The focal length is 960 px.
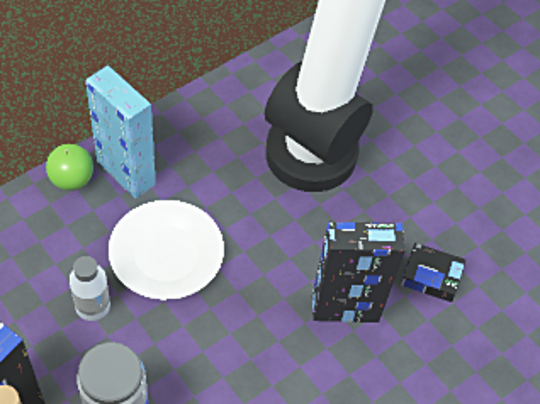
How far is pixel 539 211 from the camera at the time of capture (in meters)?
1.390

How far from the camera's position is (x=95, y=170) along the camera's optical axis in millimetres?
1380

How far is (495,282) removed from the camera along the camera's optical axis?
1322 millimetres

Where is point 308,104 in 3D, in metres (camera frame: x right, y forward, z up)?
(0.049, 1.281, 0.128)

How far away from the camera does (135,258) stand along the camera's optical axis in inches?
51.15

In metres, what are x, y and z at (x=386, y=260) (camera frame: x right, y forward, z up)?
(0.134, 1.141, -0.068)

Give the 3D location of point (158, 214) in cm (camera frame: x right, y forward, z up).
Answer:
(-15.4, 133.2, -1.8)

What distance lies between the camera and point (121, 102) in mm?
1220

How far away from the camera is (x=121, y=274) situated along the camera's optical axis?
1271 millimetres

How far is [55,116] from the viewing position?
7.985ft

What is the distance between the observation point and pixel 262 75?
1.498 m

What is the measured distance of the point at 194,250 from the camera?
1.313 meters
